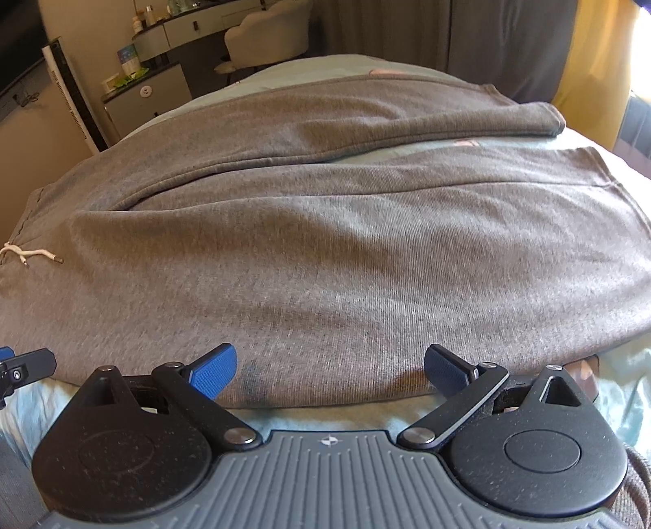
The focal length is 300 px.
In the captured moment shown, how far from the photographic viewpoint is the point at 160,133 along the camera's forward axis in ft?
1.406

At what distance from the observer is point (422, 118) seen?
326mm

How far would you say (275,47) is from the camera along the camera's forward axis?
1142 millimetres

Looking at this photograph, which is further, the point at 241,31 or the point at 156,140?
the point at 241,31

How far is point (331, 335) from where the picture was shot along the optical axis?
18.3 cm

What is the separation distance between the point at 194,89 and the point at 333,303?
63.28 inches

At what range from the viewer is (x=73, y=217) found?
283 millimetres

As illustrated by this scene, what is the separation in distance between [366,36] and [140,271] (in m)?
1.548

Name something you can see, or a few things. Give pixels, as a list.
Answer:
- white tower fan [73,98]
- yellow curtain [586,61]
- grey vanity desk [191,29]

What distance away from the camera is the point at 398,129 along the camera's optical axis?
32.3 centimetres

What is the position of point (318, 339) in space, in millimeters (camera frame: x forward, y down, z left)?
(182, 39, 5)

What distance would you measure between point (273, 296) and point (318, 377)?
6.8 centimetres

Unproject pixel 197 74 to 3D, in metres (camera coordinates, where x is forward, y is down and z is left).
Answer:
(1.218, -1.038, 0.670)

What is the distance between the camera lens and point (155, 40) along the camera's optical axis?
3.058 ft

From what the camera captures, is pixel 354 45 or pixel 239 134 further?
pixel 354 45

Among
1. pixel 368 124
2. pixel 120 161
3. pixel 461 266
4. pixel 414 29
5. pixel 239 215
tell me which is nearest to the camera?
pixel 461 266

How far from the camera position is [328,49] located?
1381mm

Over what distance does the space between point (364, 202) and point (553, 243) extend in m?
0.171
